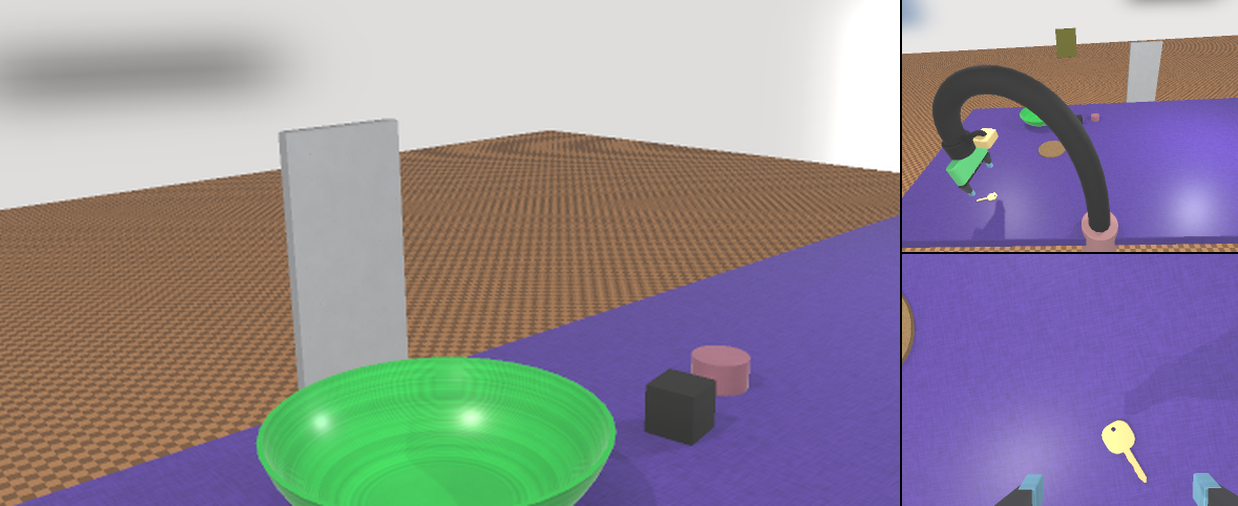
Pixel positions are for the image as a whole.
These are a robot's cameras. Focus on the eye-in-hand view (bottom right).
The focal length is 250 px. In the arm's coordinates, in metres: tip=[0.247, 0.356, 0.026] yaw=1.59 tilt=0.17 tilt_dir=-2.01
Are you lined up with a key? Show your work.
Key: at (1122, 443)
Going straight down, the gripper lands at: (1125, 448)
Offset right in the picture ≈ -0.003 m
Offset up in the picture ≈ 0.004 m
Picture right, in the arm's axes = (cos(yaw), sin(yaw)) = (cos(1.59), sin(1.59)) = (-0.019, 1.000)
Picture up, in the arm's axes = (-sin(yaw), cos(yaw)) = (-1.000, -0.019)
Move = offset right * picture right + offset up * picture up = -0.003 * (-0.019, 1.000) + 0.004 * (-1.000, -0.019) = (-0.004, -0.003) m
Target = tip + move = (0.247, 0.356) + (-0.004, -0.003) = (0.243, 0.353) m
Distance to move = sqrt((-0.004)^2 + (-0.003)^2) = 0.005 m
Lined up (within 0.02 m)? 0.005 < 0.02, so yes
